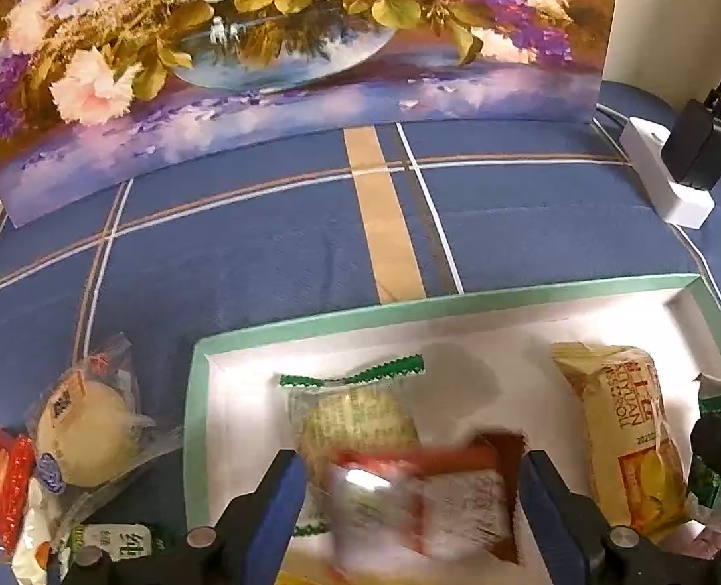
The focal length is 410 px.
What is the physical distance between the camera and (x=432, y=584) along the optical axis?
0.455 ft

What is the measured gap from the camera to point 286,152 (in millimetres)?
312

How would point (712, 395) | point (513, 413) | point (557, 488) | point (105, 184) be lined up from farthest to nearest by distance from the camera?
point (105, 184) > point (513, 413) > point (712, 395) > point (557, 488)

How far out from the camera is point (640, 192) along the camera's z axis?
278mm

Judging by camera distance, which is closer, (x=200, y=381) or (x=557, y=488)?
(x=557, y=488)

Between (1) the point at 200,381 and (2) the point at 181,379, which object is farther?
(2) the point at 181,379

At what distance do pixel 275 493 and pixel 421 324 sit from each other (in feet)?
0.410

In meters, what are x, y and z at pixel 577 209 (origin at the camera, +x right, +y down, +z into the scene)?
(0.154, -0.066, 0.264)

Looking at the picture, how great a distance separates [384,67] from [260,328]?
23.4 cm

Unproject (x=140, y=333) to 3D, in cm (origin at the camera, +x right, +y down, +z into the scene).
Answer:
(-13.7, 2.0, 22.6)

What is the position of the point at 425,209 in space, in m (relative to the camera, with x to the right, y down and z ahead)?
(0.042, -0.056, 0.265)

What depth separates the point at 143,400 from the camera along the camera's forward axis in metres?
0.201

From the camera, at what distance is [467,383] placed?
0.191m

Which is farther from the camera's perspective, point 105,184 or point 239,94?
point 105,184

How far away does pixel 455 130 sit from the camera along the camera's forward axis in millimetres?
321

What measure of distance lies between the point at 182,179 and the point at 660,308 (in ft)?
1.200

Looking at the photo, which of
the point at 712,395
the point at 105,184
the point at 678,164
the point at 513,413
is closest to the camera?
the point at 712,395

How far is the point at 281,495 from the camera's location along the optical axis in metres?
0.089

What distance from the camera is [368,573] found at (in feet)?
0.468

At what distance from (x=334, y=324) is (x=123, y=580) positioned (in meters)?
0.142

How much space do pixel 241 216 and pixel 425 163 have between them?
0.454 ft

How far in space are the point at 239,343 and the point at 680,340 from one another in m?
0.256

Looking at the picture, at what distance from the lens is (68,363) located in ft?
0.716
